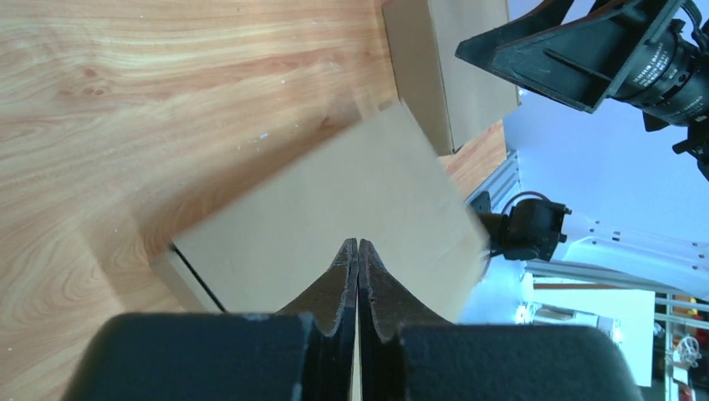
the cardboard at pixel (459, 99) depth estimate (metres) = 0.450
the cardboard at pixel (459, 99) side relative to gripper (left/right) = right
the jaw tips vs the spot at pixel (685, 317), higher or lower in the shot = higher
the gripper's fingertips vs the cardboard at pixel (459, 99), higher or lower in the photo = lower
